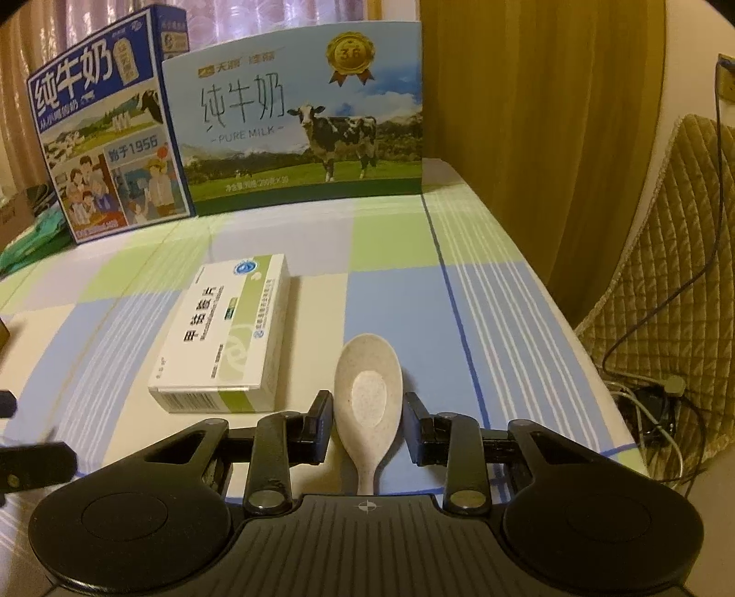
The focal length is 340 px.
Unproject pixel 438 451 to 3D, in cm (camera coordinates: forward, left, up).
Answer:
(9.8, -2.2, -4.1)

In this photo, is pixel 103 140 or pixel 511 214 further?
pixel 511 214

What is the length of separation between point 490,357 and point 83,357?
0.312 metres

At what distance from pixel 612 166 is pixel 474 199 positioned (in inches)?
16.01

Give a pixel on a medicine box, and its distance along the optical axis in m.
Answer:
(225, 335), 0.190 m

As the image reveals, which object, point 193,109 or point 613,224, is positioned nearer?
point 193,109

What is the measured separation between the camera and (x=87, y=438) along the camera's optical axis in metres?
0.161

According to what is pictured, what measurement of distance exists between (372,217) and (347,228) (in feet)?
0.100

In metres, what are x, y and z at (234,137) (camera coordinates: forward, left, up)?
(0.316, 0.143, 0.194)

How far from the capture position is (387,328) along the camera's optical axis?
0.225m

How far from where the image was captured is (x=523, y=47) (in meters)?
0.357

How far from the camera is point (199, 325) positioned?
0.197m

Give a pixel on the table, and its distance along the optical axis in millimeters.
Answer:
(496, 294), 244 millimeters

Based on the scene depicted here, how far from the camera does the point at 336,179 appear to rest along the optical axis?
36.0cm

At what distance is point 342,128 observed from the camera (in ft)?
1.052

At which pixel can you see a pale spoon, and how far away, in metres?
(368, 385), 0.148 metres

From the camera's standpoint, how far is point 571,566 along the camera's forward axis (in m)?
0.035

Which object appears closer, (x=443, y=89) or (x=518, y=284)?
(x=518, y=284)

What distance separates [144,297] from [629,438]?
1.263 feet

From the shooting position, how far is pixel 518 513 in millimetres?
50
